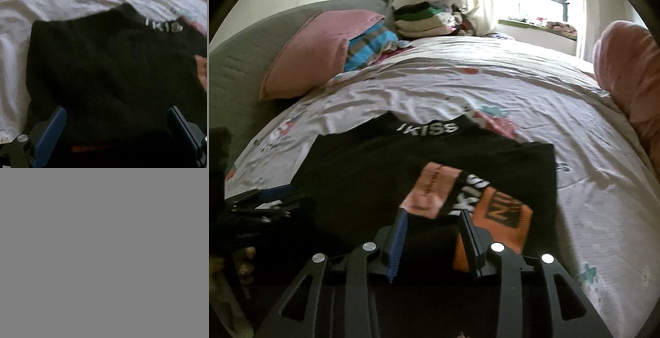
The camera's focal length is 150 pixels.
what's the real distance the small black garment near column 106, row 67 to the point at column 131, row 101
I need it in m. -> roughly 0.047m
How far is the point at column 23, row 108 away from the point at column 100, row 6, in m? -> roughly 0.211m
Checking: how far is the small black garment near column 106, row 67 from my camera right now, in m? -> roughly 0.157m
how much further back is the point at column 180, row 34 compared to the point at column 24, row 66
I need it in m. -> roughly 0.074m
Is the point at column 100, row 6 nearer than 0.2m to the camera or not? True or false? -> false
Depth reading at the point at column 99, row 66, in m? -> roughly 0.156m
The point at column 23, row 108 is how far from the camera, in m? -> roughly 0.136m
